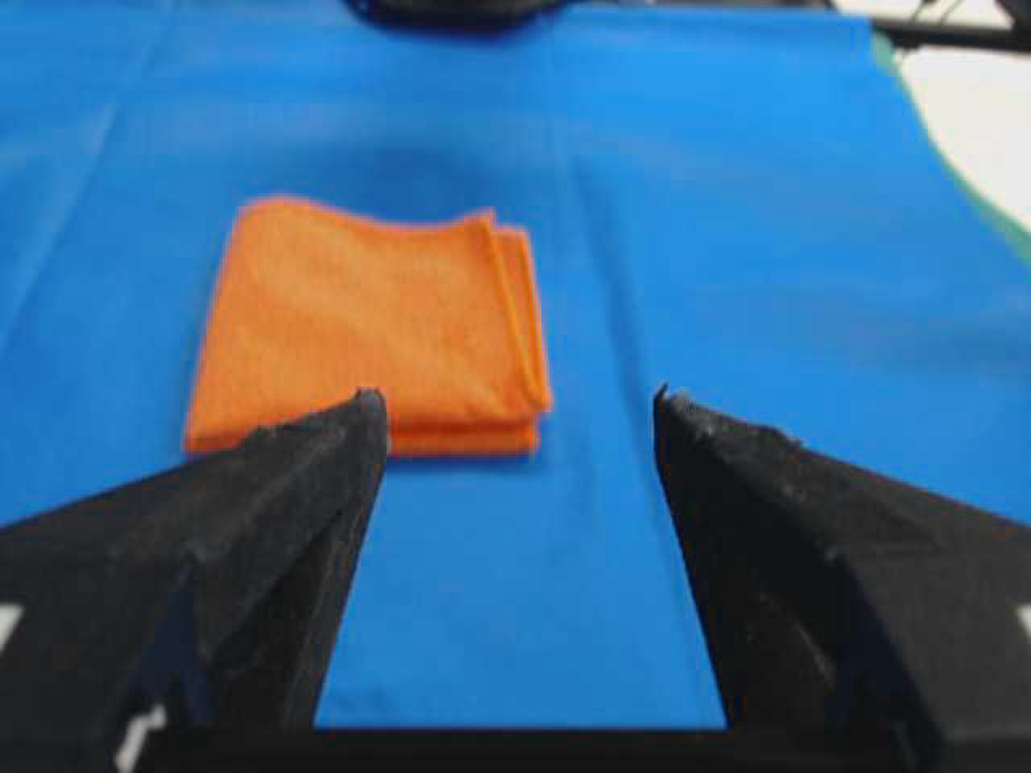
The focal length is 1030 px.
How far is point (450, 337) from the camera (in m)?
0.460
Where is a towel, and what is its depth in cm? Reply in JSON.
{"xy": [363, 324], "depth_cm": 45.7}
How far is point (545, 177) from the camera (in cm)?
59.4
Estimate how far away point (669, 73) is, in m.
0.710
